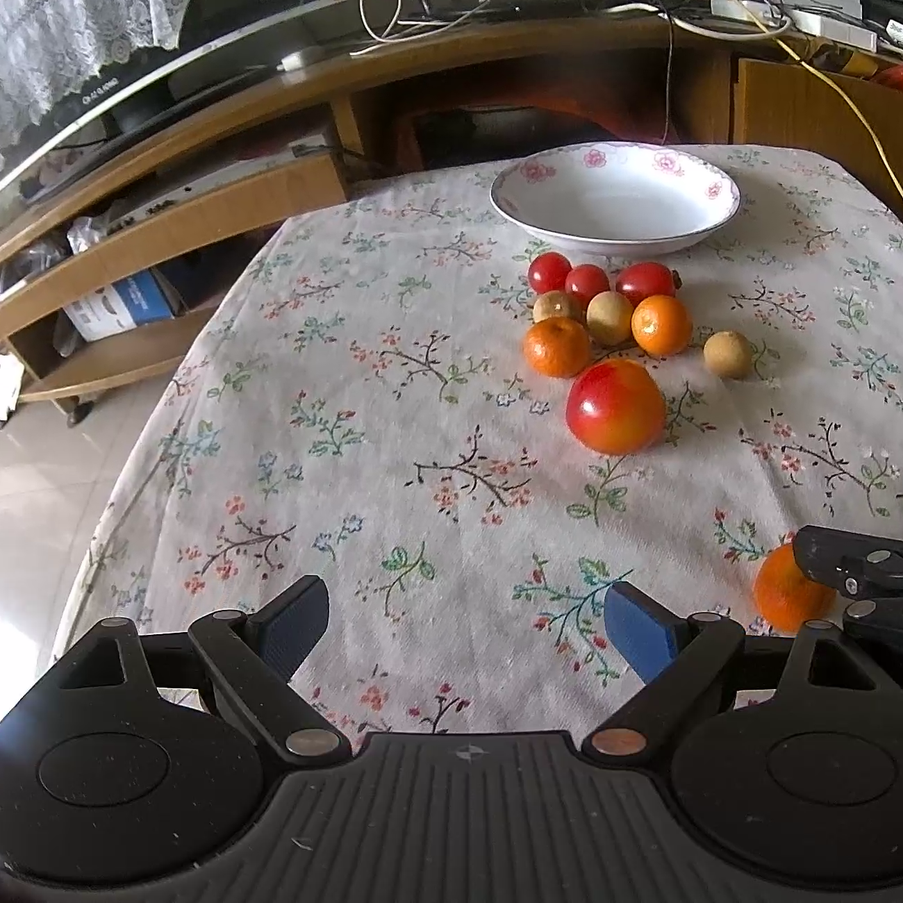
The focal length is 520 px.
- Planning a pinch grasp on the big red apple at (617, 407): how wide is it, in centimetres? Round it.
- About 4 cm.
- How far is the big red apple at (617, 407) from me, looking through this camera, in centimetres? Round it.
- About 20 cm.
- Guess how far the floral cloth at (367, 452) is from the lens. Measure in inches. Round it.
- About 10 in.
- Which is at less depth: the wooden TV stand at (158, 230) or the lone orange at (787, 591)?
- The lone orange.
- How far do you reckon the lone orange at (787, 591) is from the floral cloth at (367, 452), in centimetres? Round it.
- About 20 cm.
